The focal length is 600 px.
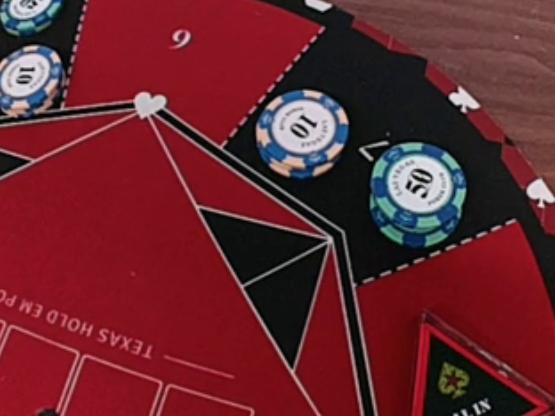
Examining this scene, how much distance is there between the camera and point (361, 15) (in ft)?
1.02

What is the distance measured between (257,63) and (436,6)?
0.11 meters

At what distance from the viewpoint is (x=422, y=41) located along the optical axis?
0.30m

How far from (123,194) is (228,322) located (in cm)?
7.6

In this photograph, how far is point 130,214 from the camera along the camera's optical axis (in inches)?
10.31

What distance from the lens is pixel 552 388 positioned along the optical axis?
0.717 ft

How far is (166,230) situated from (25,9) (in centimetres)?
16.4

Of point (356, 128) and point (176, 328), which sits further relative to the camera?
point (356, 128)

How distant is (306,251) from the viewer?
0.25 metres

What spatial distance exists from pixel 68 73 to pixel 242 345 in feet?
0.55

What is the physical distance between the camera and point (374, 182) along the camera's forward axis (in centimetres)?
24.9

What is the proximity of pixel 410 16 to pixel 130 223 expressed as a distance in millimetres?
182

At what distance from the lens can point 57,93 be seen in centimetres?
29.2

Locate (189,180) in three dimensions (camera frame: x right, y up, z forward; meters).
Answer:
(-0.039, 0.012, 0.268)

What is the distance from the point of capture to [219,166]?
271 millimetres

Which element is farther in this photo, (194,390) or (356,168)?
(356,168)

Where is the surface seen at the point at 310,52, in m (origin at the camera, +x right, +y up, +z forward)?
(0.016, 0.078, 0.297)

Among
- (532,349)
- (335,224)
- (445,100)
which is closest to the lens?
(532,349)

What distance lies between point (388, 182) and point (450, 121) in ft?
0.18

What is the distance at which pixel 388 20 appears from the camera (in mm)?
308

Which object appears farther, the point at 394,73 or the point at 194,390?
the point at 394,73

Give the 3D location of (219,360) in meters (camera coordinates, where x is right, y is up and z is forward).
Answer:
(-0.023, -0.060, 0.233)

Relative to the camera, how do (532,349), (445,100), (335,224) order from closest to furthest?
(532,349) < (335,224) < (445,100)
